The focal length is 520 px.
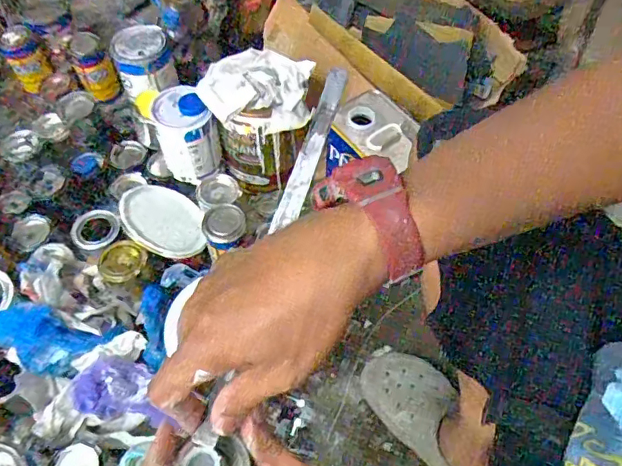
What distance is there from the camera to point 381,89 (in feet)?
2.929

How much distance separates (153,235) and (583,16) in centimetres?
92.6

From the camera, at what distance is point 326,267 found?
27.3cm

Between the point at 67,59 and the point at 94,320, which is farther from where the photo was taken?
the point at 67,59

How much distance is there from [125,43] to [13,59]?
294 millimetres

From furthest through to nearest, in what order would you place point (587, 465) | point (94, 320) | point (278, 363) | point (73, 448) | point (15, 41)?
1. point (15, 41)
2. point (94, 320)
3. point (73, 448)
4. point (587, 465)
5. point (278, 363)

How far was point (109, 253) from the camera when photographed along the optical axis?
78.8cm

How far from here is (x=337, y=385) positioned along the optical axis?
2.739 feet

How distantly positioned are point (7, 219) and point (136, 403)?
15.78 inches

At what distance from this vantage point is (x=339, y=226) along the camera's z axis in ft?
0.912

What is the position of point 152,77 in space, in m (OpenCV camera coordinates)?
(-0.286, -0.280, 0.930)

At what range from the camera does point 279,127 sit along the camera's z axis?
84.3 centimetres

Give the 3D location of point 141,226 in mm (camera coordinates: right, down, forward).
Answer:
(-270, -10, 821)

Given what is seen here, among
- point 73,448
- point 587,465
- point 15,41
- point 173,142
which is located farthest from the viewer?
point 15,41

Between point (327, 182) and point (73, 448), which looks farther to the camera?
point (73, 448)

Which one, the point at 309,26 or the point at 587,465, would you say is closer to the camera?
the point at 587,465

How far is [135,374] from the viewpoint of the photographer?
2.563 ft

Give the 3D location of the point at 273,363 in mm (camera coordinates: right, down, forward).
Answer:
(-20, 69, 275)

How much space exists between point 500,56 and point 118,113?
2.504ft

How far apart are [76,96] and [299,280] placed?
85.2 cm

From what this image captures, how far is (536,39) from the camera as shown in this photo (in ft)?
3.647

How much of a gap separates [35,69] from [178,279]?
0.582m

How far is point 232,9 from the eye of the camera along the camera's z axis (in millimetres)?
1009
